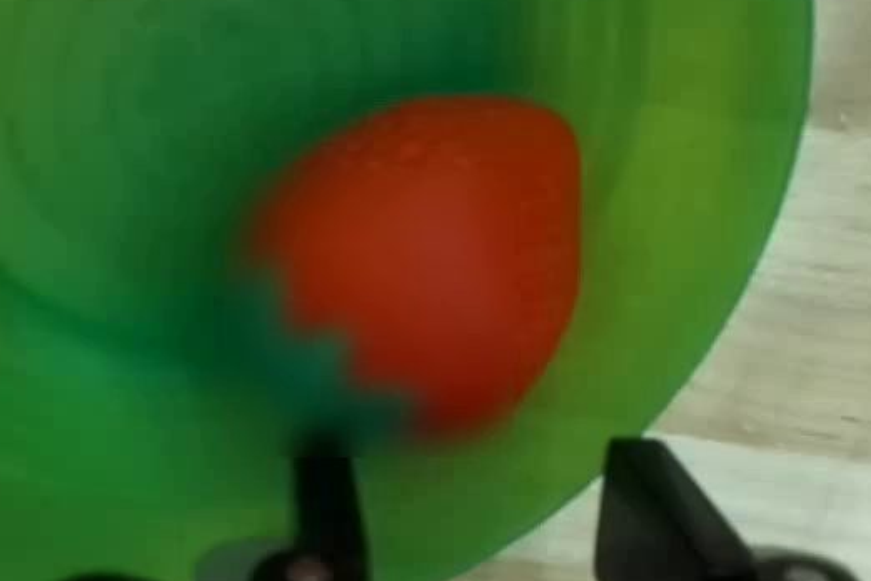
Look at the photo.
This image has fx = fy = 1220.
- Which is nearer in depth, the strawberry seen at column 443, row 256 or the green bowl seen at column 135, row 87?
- the strawberry
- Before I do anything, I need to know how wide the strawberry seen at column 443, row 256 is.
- 42 millimeters
